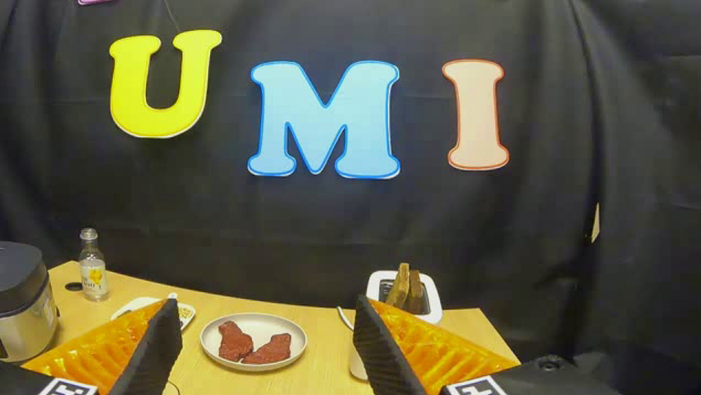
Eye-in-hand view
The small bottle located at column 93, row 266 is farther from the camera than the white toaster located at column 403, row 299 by 9 centimeters.
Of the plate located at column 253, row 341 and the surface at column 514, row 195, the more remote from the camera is the surface at column 514, row 195.
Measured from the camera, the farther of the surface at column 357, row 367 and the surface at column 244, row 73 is the surface at column 244, row 73.
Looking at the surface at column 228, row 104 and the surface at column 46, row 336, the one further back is the surface at column 228, row 104.
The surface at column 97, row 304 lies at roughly 62 centimeters from the camera.
